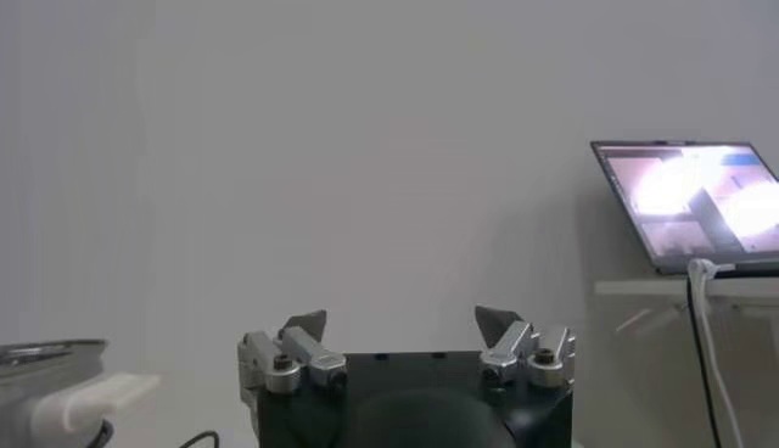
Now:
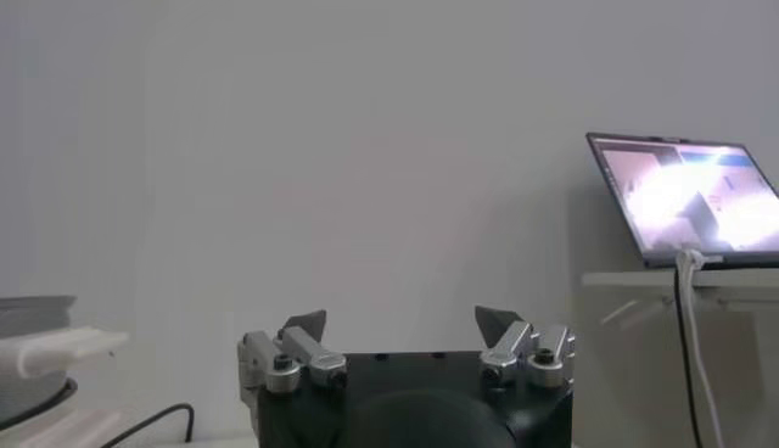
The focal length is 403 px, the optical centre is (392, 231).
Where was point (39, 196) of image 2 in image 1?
[60, 235]
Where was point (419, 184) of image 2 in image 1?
[427, 201]
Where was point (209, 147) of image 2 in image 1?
[221, 178]
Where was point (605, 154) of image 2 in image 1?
[610, 161]
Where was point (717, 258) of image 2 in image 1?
[729, 266]
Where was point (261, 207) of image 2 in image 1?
[274, 233]
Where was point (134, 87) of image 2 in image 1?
[145, 123]
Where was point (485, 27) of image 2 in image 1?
[484, 42]
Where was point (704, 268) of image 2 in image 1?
[716, 277]
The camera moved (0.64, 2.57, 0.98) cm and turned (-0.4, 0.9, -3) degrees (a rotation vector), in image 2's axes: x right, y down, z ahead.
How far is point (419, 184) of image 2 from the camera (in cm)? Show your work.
In image 1: (427, 201)
Lens distortion: small
Without the rotation = (427, 201) rotated by (0.4, -0.9, 3) degrees = (422, 200)
Disparity in y = 200 − 184 = 16 px
Pixels from centre = 200 − 231 = -31 px
Depth = (focal length × move down − pixels from centre × move ahead) ÷ disparity = (403 × 2.57 − (-31) × 0.98) ÷ 16 = (1035.71 − (-30.38)) ÷ 16 = 1066.09 ÷ 16 = 66.6 cm
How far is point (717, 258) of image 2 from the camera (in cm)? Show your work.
In image 1: (729, 266)
Lens distortion: small
Without the rotation = (729, 266) rotated by (0.4, -0.9, 3) degrees = (716, 280)
Disparity in y = 280 − 258 = 22 px
Pixels from centre = 280 − 231 = 49 px
Depth = (focal length × move down − pixels from centre × move ahead) ÷ disparity = (403 × 2.57 − 49 × 0.98) ÷ 22 = (1035.71 − 48.02) ÷ 22 = 987.69 ÷ 22 = 44.9 cm
